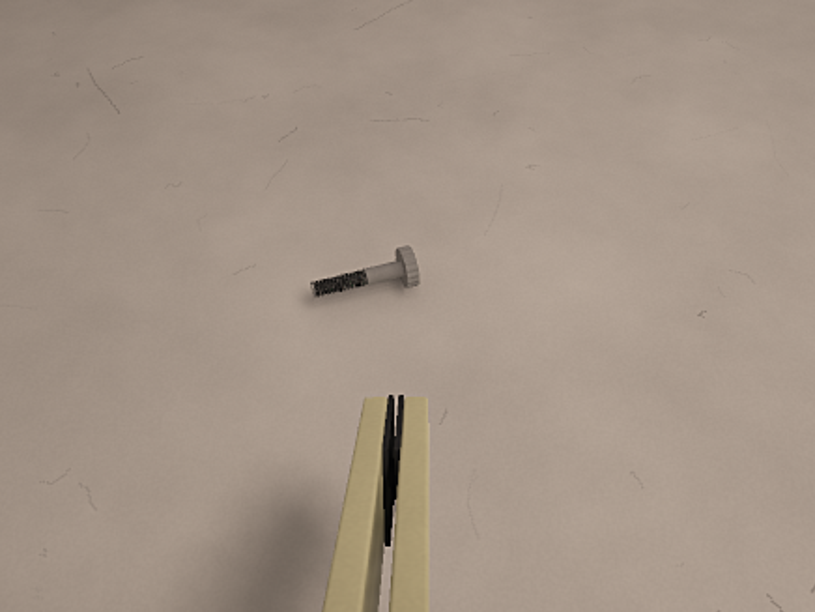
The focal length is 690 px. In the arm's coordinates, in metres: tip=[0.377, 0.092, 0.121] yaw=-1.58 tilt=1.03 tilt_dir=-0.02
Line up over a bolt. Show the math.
Bolt: pixel (372, 276)
Going straight down, the gripper lands at: (401, 536)
Error right in the picture ≈ -0.010 m
Error up in the picture ≈ 0.074 m
Picture right, in the arm's axes = (cos(yaw), sin(yaw)) = (cos(-1.58), sin(-1.58)) = (-0.009, -1.000)
Picture up, in the arm's axes = (-sin(yaw), cos(yaw)) = (1.000, -0.009)
Move = error right · picture right + error up · picture up = -0.010 · (-0.009, -1.000) + 0.074 · (1.000, -0.009) = (0.074, 0.009) m
New position = tip + move = (0.377, 0.092) + (0.074, 0.009) = (0.451, 0.101) m
Distance to move = √(0.074² + 0.009²) = 0.075 m
Already lined up (within 0.02 m)? 0.075 ≥ 0.02, so no
